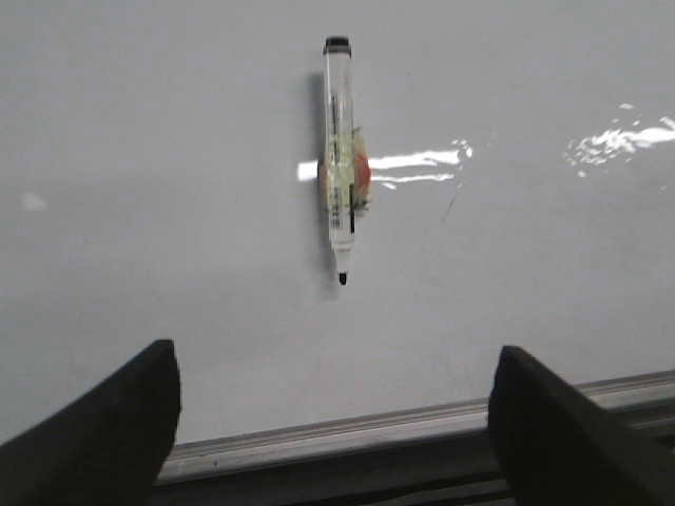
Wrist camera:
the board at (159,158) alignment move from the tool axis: 0.096 m to the left / 0.008 m up
